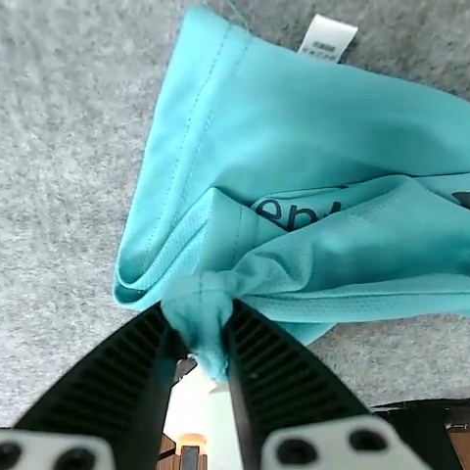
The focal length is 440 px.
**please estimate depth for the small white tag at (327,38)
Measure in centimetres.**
about 12.9 centimetres

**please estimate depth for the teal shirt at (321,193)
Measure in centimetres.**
about 17.1 centimetres

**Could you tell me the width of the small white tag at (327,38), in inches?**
about 0.5 inches

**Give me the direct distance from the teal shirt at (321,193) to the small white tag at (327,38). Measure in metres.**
about 0.059 metres

